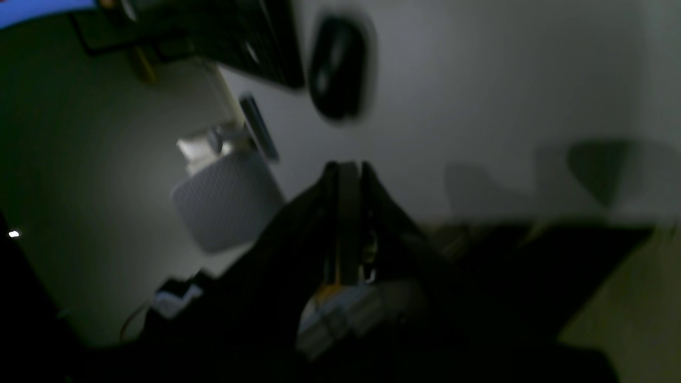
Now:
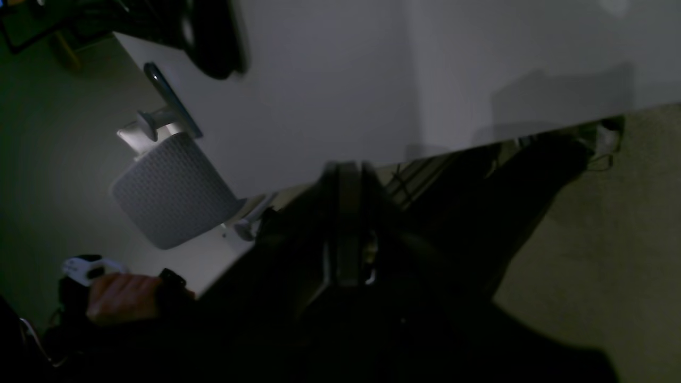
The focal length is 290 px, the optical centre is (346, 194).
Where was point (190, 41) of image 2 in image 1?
[321, 91]
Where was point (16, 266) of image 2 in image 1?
[68, 251]
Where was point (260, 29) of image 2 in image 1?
[388, 88]
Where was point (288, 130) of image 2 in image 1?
[386, 171]
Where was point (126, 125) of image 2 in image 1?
[187, 136]
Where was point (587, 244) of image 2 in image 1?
[648, 312]
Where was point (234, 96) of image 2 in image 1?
[334, 134]
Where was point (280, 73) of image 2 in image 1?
[396, 125]
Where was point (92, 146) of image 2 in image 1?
[152, 150]
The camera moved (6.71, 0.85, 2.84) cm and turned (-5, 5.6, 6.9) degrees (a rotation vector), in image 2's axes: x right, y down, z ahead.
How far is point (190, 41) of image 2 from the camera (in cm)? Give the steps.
Same point in image 1: (321, 91)
Lens distortion: small
With the camera's turn undone = (321, 91) rotated by (5, -5.6, -6.9) degrees = (276, 65)
Parallax in x = 276 − 190 = 86 px
Pixels from centre = 276 − 346 = -70 px
Depth = (focal length × move right − pixels from centre × move ahead) ÷ parallax = (290 × 6.71 − (-70) × 2.84) ÷ 86 = (1945.9 − (-198.8)) ÷ 86 = 2144.7 ÷ 86 = 24.9 cm
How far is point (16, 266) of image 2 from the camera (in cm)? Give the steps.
Same point in image 1: (68, 251)
Lens distortion: too large to triangulate
Depth ≈ 267.0 cm
